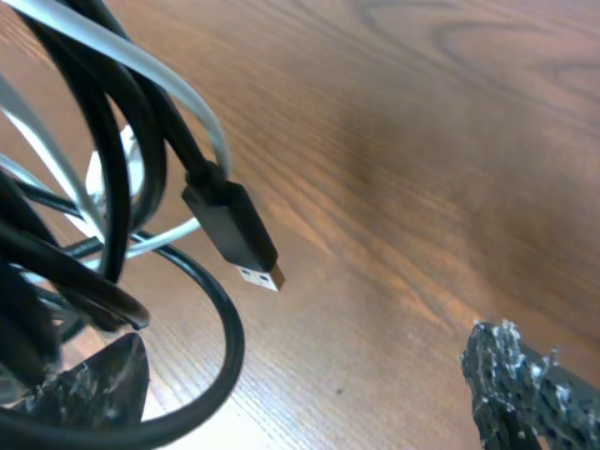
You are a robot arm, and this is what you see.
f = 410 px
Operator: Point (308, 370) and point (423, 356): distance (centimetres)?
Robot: 8.3 centimetres
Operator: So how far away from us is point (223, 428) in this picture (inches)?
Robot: 11.7 inches
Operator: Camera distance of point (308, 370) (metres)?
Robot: 0.300 metres
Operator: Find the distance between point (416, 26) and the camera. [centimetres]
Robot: 40.7 centimetres
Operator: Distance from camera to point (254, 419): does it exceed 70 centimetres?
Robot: Nope
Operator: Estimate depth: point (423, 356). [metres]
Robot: 0.287 metres
